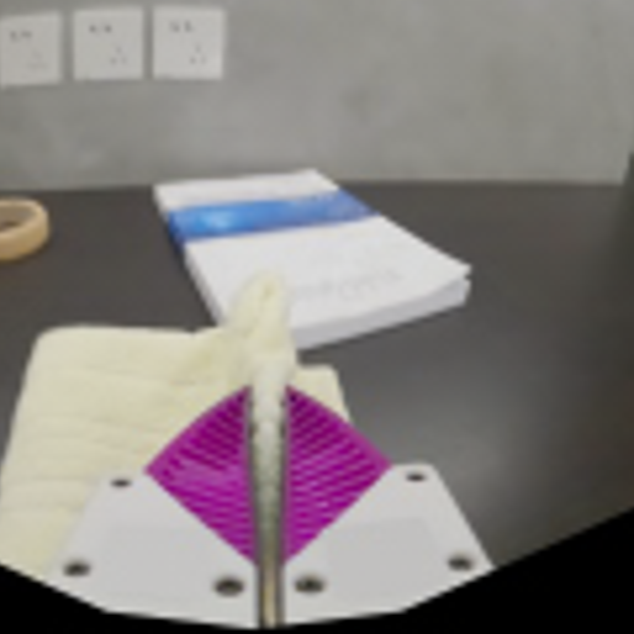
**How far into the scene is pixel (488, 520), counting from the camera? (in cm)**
22.2

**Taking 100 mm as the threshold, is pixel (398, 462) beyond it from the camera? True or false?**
true

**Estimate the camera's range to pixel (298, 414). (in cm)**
13.6

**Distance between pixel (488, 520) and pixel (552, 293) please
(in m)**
0.280

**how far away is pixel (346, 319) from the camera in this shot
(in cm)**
33.9

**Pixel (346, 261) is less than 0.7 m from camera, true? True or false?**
true

